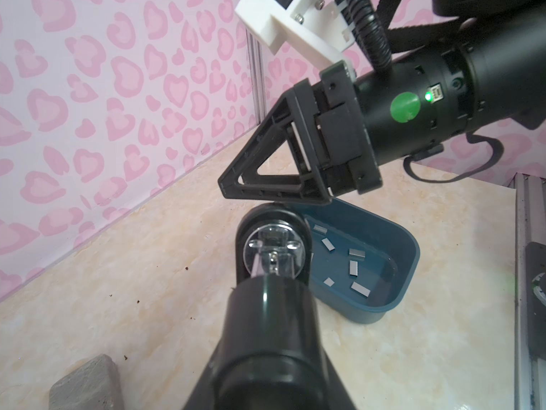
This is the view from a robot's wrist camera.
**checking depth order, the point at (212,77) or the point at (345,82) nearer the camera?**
point at (345,82)

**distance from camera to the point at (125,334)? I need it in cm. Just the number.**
36.3

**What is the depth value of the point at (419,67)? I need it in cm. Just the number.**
13.5

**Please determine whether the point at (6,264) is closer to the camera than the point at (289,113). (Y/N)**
N

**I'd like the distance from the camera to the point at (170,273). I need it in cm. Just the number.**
43.6

